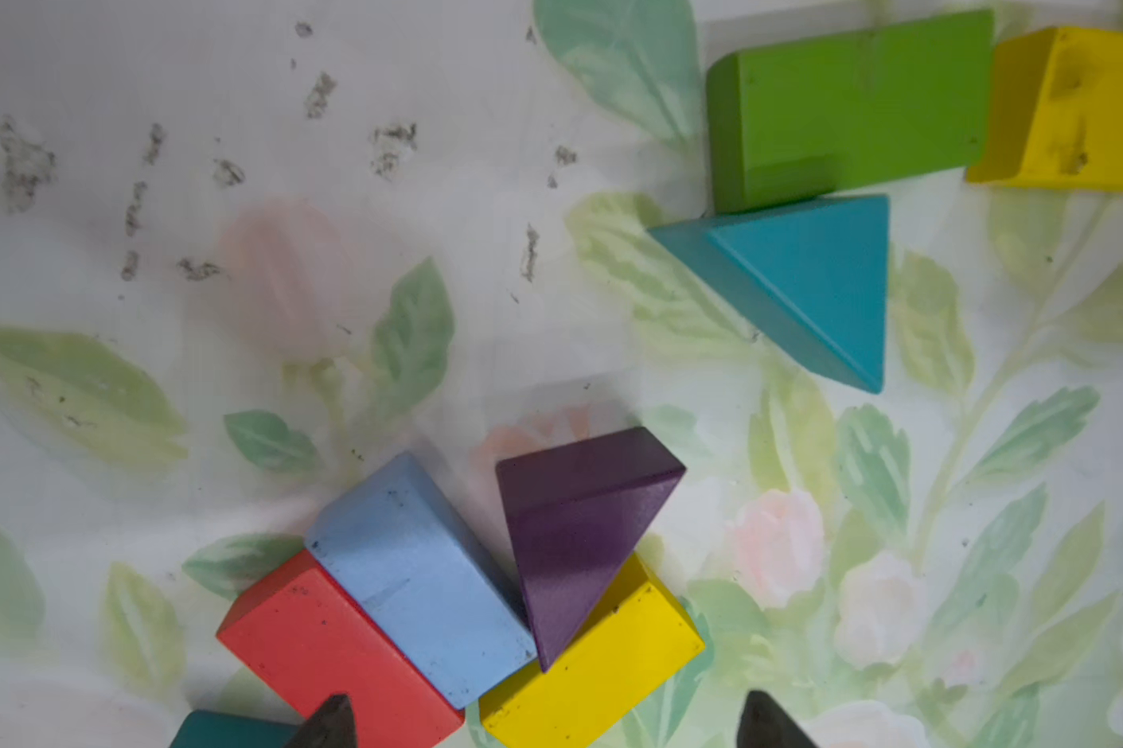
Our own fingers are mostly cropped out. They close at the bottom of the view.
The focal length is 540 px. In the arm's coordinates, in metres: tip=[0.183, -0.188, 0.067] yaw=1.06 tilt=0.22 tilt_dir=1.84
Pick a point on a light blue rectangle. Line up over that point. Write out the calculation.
Light blue rectangle: at (391, 541)
Going straight down, the gripper lands at: (533, 617)
Offset right in the image ≈ -0.032 m
Offset up in the image ≈ 0.014 m
Image right, in the arm's axes = (cos(yaw), sin(yaw)) = (cos(1.06), sin(1.06)) = (0.489, 0.872)
Image up, in the arm's axes = (-sin(yaw), cos(yaw)) = (-0.872, 0.489)
Move = offset right × image right + offset up × image up = -0.032 × (0.489, 0.872) + 0.014 × (-0.872, 0.489) = (-0.028, -0.021) m
Goal = tip + move = (0.183, -0.188) + (-0.028, -0.021) = (0.155, -0.209) m
Distance to move = √((-0.028)² + (-0.021)²) = 0.035 m
Lined up to begin with (within 0.02 m)? 0.035 ≥ 0.02, so no
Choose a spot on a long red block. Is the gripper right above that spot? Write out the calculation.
Long red block: at (296, 627)
Going straight down, the gripper lands at: (533, 617)
Offset right in the image ≈ -0.056 m
Offset up in the image ≈ -0.005 m
Image right, in the arm's axes = (cos(yaw), sin(yaw)) = (cos(1.06), sin(1.06)) = (0.489, 0.872)
Image up, in the arm's axes = (-sin(yaw), cos(yaw)) = (-0.872, 0.489)
Move = offset right × image right + offset up × image up = -0.056 × (0.489, 0.872) + (-0.005) × (-0.872, 0.489) = (-0.023, -0.051) m
Goal = tip + move = (0.183, -0.188) + (-0.023, -0.051) = (0.160, -0.239) m
Distance to move = √((-0.023)² + (-0.051)²) = 0.056 m
Lined up (within 0.02 m)? 0.056 ≥ 0.02, so no
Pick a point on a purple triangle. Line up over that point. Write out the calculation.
Purple triangle: at (582, 494)
Going straight down, the gripper lands at: (533, 617)
Offset right in the image ≈ 0.011 m
Offset up in the image ≈ 0.027 m
Image right, in the arm's axes = (cos(yaw), sin(yaw)) = (cos(1.06), sin(1.06)) = (0.489, 0.872)
Image up, in the arm's axes = (-sin(yaw), cos(yaw)) = (-0.872, 0.489)
Move = offset right × image right + offset up × image up = 0.011 × (0.489, 0.872) + 0.027 × (-0.872, 0.489) = (-0.018, 0.023) m
Goal = tip + move = (0.183, -0.188) + (-0.018, 0.023) = (0.165, -0.165) m
Distance to move = √((-0.018)² + 0.023²) = 0.029 m
Lined up to begin with (within 0.02 m)? 0.029 ≥ 0.02, so no
